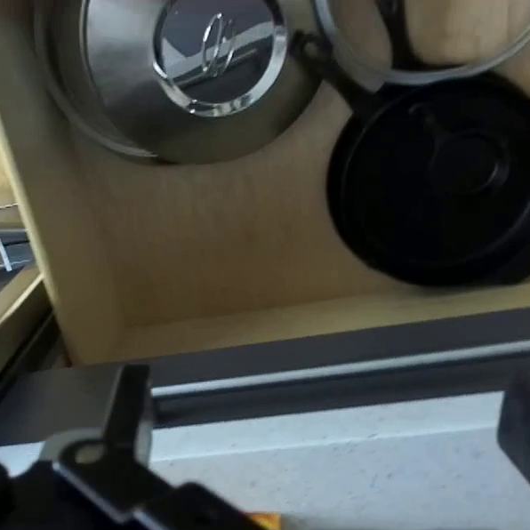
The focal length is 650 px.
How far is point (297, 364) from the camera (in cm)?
57.0
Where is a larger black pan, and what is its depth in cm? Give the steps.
Position in the image: (442, 180)
Edge pixels: (392, 276), (433, 85)
Apparent size = sqrt((433 - 392)^2 + (276 - 85)^2) = 195 px
Physical size: about 23.6 cm
Depth = focal length * physical size / apparent size = 650 * 23.6 / 195 = 78.7 cm
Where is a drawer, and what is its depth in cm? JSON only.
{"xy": [197, 260], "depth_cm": 91.3}
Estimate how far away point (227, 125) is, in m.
0.759
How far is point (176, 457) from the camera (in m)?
0.486
